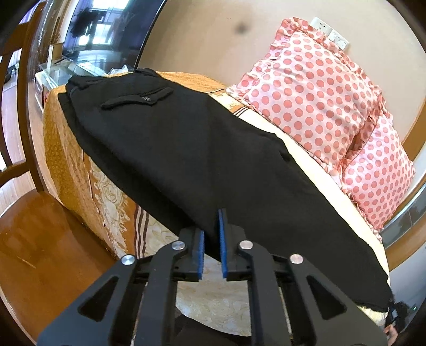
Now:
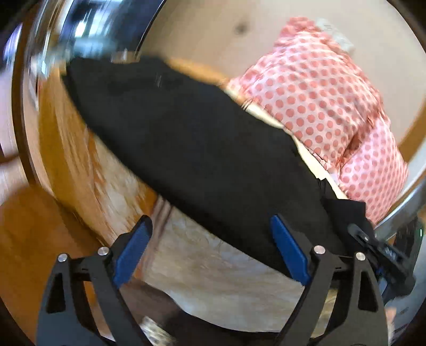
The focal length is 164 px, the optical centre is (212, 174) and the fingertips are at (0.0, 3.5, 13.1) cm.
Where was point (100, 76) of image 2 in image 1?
[92, 95]
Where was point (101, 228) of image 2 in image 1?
[103, 234]
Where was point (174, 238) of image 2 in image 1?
[155, 241]
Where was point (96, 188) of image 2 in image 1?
[95, 198]
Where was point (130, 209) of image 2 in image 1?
[120, 217]
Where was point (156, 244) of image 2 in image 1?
[143, 247]
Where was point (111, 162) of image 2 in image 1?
[102, 175]
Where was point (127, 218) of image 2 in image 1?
[120, 224]
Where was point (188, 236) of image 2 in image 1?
[164, 240]
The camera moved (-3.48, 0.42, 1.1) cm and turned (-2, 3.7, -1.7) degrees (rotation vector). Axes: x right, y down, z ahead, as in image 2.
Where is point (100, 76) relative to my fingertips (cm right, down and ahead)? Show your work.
Same point in image 1: (92, 95)
Lens distortion: too large to triangulate
Estimated depth ≈ 11.6 cm
Right of the camera ≈ -11.6 cm
Down from the camera ≈ -10.1 cm
From the fingertips = (right, down, depth) − fingertips = (-11.6, -10.1, 11.6) − (0.0, 3.5, 13.1) = (-11.6, -13.6, -1.5) cm
Between the fingers? no
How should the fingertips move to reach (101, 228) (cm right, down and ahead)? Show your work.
Same point in image 1: (103, 234)
Lens distortion: too large to triangulate
Estimated depth ≈ 24.3 cm
Right of the camera ≈ -21.0 cm
Down from the camera ≈ 10.3 cm
From the fingertips = (right, down, depth) − fingertips = (-21.0, 10.3, 24.3) − (0.0, 3.5, 13.1) = (-21.0, 6.8, 11.2) cm
Between the fingers? no
